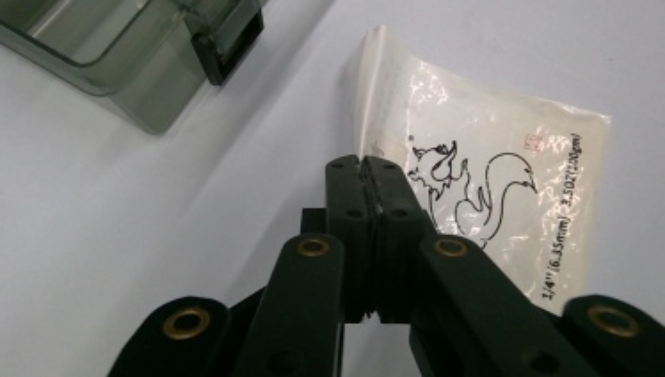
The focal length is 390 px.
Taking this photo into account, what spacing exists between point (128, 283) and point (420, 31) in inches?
4.90

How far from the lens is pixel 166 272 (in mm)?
110

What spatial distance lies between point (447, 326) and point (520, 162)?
0.258 feet

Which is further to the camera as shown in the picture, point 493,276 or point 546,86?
point 546,86

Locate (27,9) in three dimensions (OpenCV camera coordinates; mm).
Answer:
(-103, -60, 131)

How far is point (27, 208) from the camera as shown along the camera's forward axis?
0.11 meters

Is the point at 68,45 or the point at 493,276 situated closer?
the point at 493,276

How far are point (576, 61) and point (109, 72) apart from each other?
0.485 ft

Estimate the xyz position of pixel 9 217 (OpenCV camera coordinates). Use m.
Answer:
(-0.094, 0.009, 0.113)

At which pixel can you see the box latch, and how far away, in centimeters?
(230, 31), 11.0 centimeters

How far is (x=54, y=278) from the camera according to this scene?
0.11 m

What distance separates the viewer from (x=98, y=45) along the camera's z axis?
5.23 inches

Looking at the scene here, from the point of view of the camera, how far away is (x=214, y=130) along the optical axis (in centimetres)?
12.3

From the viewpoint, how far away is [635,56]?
13.7 cm

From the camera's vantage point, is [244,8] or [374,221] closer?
[374,221]

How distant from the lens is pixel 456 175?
0.12 metres

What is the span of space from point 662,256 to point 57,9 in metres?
0.21

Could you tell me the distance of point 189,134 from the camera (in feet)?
0.40
